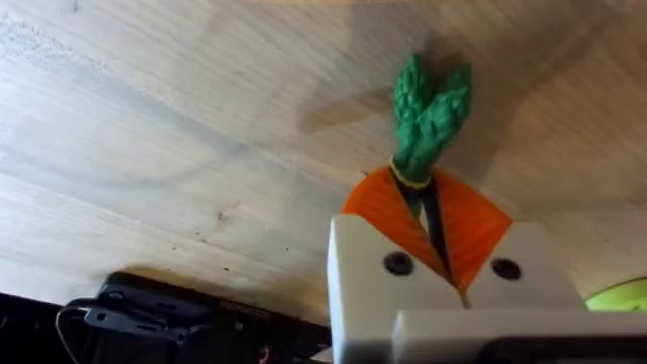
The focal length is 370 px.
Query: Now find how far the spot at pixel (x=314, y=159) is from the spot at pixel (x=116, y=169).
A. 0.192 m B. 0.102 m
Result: B
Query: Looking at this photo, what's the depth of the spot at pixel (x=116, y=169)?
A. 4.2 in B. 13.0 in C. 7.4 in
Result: C
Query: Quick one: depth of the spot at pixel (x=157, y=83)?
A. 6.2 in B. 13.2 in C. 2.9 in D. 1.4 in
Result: A
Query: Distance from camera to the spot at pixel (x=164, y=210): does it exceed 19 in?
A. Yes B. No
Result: B
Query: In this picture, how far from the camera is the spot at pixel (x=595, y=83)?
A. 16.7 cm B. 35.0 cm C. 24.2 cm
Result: A
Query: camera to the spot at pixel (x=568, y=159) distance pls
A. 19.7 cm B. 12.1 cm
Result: A
